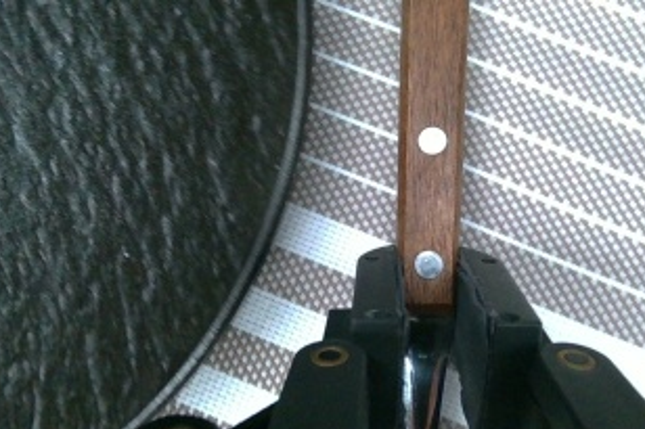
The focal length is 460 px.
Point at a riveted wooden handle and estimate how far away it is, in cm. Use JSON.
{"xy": [445, 78], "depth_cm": 8.4}
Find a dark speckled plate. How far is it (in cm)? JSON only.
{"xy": [120, 105], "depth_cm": 10.4}
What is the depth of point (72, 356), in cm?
9.9
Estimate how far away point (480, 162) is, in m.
0.11
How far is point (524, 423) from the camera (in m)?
0.07
